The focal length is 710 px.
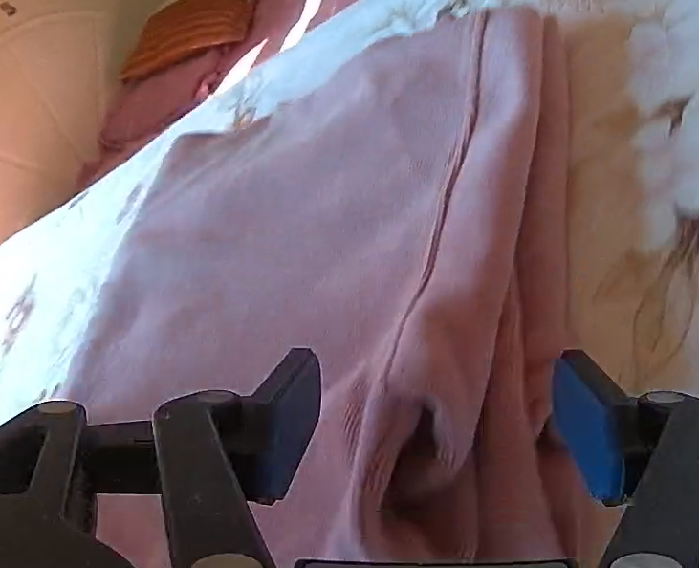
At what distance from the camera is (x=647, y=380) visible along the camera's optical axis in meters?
0.187

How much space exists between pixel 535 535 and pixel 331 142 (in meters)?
0.209

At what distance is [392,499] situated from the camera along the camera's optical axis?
0.541 feet

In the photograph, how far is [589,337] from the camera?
209 mm

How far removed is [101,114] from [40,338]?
146.1 cm

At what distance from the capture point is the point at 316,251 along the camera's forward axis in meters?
0.277

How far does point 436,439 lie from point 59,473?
102mm

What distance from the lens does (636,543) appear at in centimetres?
6.4

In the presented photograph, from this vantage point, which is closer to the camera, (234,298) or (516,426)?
(516,426)

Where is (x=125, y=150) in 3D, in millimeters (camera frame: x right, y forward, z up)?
(-563, 1708, 318)

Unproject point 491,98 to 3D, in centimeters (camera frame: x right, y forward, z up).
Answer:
(5.3, 26.1, 7.0)

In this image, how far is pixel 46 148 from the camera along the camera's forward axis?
1668 mm

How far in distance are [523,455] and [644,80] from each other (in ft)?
0.516

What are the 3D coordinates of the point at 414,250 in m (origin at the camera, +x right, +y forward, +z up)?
(0.021, 0.238, 0.011)

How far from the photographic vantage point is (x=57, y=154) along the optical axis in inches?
66.48

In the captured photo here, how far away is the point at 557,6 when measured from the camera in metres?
0.310

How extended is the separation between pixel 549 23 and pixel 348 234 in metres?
0.126

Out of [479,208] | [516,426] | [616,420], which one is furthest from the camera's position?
[479,208]

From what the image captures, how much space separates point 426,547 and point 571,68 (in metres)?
0.208

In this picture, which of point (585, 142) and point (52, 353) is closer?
point (585, 142)

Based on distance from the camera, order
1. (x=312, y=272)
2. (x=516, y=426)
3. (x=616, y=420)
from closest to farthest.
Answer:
(x=616, y=420), (x=516, y=426), (x=312, y=272)

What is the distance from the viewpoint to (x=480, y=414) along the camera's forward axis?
0.570ft

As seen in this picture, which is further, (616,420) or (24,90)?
(24,90)
